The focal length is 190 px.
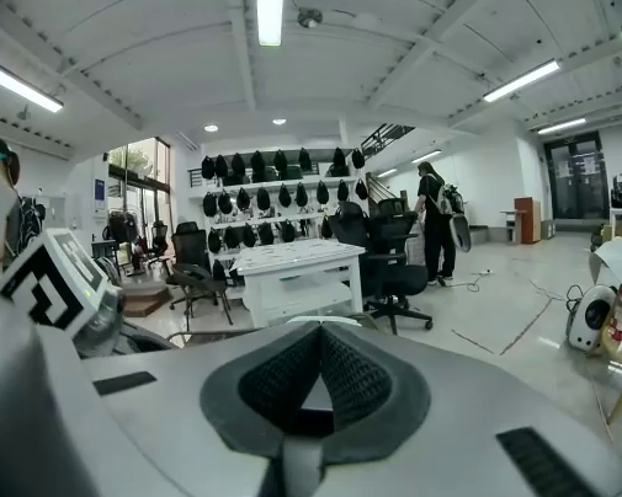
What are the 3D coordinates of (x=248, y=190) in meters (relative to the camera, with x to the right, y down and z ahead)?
(-0.742, -0.676, 2.066)

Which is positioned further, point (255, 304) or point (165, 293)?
point (165, 293)

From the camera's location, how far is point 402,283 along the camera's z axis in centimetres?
117.6

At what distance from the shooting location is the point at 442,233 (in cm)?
199.7

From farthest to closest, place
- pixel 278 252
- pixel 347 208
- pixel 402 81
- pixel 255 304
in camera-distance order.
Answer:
1. pixel 402 81
2. pixel 347 208
3. pixel 278 252
4. pixel 255 304

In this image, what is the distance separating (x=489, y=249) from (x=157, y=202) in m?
9.94

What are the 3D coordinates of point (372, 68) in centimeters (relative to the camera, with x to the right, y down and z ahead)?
(81.1, -241.6, 177.3)

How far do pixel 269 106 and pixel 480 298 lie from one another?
3.79 meters

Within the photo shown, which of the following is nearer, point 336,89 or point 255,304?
point 255,304

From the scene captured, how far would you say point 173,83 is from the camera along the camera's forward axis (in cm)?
156.5

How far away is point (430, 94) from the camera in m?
2.20

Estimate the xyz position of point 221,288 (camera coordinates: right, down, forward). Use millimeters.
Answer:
(-980, 447, 1937)

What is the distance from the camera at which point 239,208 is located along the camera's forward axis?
80.13 inches

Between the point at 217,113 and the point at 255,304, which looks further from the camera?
the point at 217,113

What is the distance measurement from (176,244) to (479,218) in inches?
244.78

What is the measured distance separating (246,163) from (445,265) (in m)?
2.82

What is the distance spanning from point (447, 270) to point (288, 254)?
2.16 metres

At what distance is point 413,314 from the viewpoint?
138.0 cm

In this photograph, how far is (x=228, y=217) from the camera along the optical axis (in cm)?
212.8

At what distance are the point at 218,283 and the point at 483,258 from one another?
3941 mm

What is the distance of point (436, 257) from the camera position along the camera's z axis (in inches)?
81.52

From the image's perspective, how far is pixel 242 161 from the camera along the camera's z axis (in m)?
1.97

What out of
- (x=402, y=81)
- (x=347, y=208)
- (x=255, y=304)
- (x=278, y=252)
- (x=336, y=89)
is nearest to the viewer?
(x=255, y=304)
